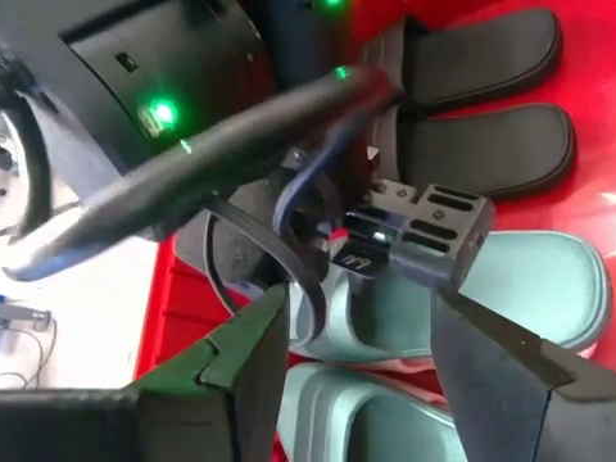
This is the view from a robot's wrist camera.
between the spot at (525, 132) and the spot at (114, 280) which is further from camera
the spot at (114, 280)
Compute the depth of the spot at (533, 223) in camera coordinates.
about 0.350m
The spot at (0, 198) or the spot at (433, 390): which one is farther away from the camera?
the spot at (0, 198)
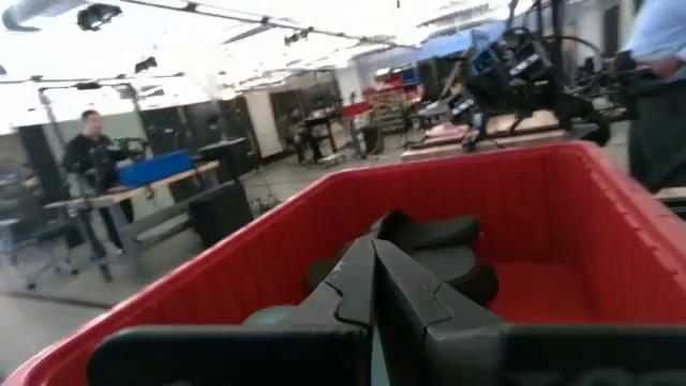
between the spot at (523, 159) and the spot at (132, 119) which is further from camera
the spot at (132, 119)
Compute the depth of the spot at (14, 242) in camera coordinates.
about 3.824m
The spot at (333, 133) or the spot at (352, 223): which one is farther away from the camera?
the spot at (333, 133)
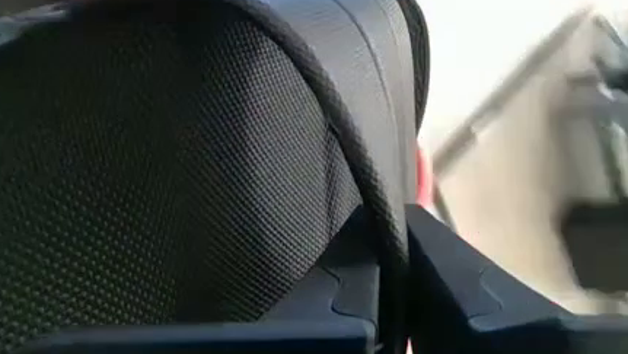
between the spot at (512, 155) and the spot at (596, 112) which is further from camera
the spot at (596, 112)
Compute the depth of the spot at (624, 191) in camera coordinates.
about 2.989m
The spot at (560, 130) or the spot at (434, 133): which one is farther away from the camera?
the spot at (560, 130)
